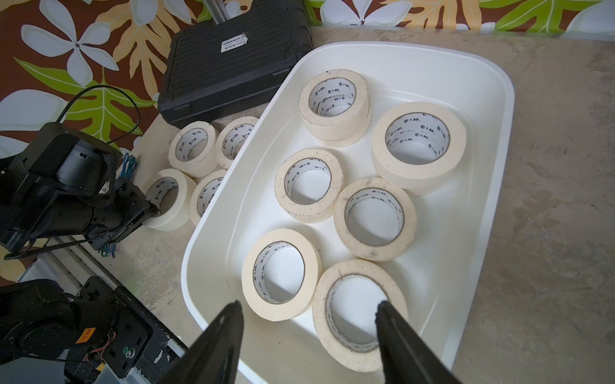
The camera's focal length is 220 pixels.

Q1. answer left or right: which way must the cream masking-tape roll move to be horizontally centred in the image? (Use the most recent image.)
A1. left

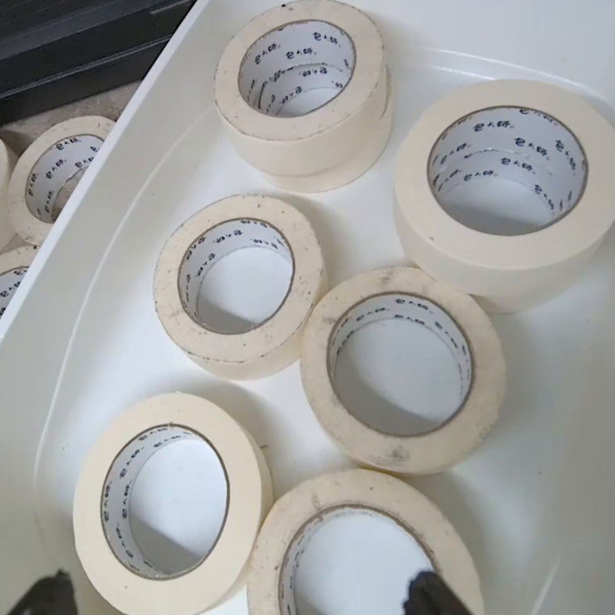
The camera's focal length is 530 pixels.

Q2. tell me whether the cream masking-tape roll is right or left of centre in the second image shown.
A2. right

